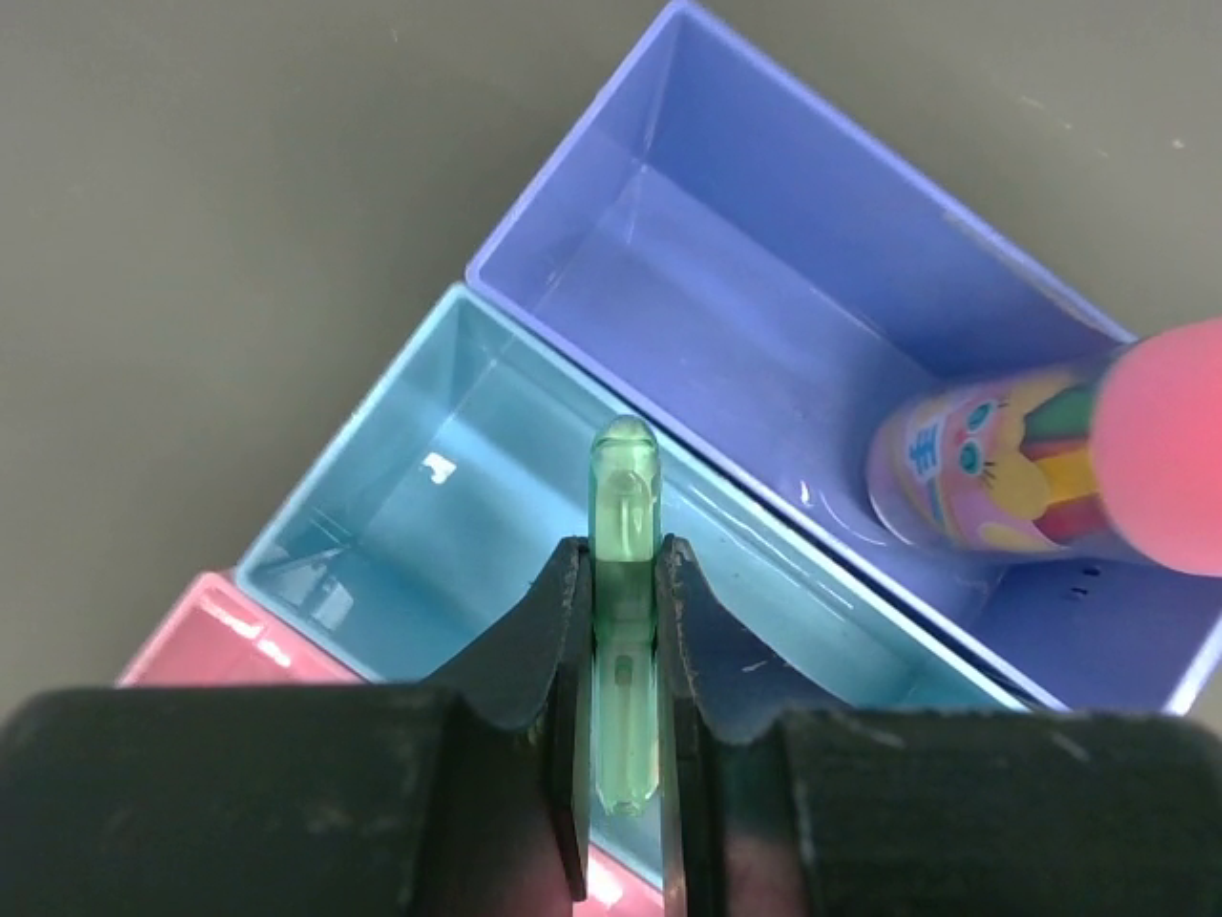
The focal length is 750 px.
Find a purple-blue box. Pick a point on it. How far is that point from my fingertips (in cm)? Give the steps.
Where the fingertips would meet: pixel (625, 556), depth ≈ 14.9 cm
Purple-blue box: pixel (718, 247), depth ≈ 21.7 cm
Forward = object depth - fingertip depth = 21.7 - 14.9 = 6.8 cm
Right of the fingertips ≈ 2.8 cm
Down from the fingertips ≈ -8.1 cm
Distance = sqrt(forward^2 + right^2 + down^2) = sqrt(6.8^2 + 2.8^2 + (-8.1)^2) = 10.9 cm
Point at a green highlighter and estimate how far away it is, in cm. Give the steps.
Position in the image: (625, 463)
Opposite edges: (624, 417), (624, 812)
Span in the image = 812 - 417 = 395 px
True span ≈ 6.9 cm
Distance = focal length * true span / span in the image = 750 * 6.9 / 395 = 13.1 cm
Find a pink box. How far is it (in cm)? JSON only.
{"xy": [218, 639], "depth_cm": 17.6}
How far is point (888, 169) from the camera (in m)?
0.154
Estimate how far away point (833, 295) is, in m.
0.217
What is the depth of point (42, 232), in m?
0.213
